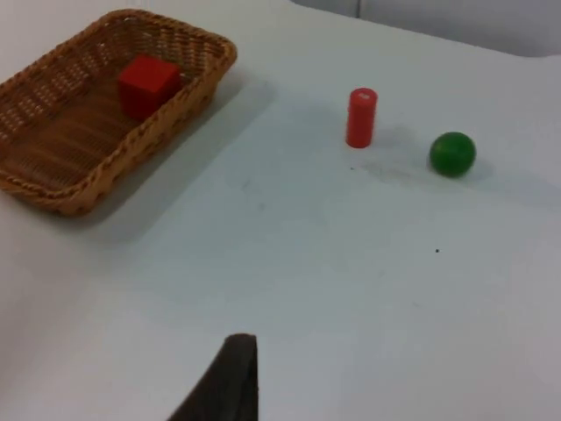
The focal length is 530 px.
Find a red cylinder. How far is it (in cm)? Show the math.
Location: (363, 100)
Endpoints: (357, 148), (364, 88)
Apparent span = sqrt((364 - 357)^2 + (148 - 88)^2) = 60 px
Actual span: about 6.5 cm
Depth = focal length * actual span / apparent span = 530 * 6.5 / 60 = 57.4 cm
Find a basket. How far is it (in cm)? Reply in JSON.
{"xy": [68, 142], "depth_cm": 59.0}
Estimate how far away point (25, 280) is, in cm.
48.8
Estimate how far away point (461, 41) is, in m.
0.75
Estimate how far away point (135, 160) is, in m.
0.55
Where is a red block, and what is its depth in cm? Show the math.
Location: (151, 81)
Endpoints: (122, 106), (169, 63)
Apparent span = sqrt((169 - 122)^2 + (106 - 63)^2) = 64 px
Actual span: about 7.1 cm
Depth = focal length * actual span / apparent span = 530 * 7.1 / 64 = 58.8 cm
